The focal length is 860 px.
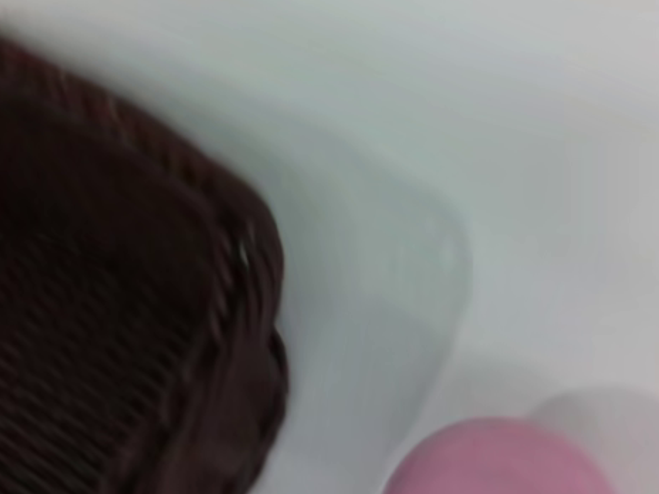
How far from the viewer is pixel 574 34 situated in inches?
16.43

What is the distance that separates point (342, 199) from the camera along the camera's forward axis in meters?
0.435

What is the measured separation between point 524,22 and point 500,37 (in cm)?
1.4

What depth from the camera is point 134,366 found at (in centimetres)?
44.8

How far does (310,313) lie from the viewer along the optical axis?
1.403ft

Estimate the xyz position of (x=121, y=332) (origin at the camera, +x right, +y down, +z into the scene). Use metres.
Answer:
(-0.110, 0.046, 0.456)

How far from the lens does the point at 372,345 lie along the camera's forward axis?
0.413 metres

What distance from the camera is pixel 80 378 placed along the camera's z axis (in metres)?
0.456

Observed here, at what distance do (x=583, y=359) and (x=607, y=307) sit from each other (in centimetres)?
2.5

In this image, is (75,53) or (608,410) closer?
(608,410)

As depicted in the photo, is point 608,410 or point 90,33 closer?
point 608,410

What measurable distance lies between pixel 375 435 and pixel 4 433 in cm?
20.4

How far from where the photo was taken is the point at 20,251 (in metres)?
0.492

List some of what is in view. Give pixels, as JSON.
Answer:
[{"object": "peach", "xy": [496, 487]}]

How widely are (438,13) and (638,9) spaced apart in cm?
9.6

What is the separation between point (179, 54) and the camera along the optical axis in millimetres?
491

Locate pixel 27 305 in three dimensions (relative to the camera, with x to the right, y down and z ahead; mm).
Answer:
(-169, 33, 480)
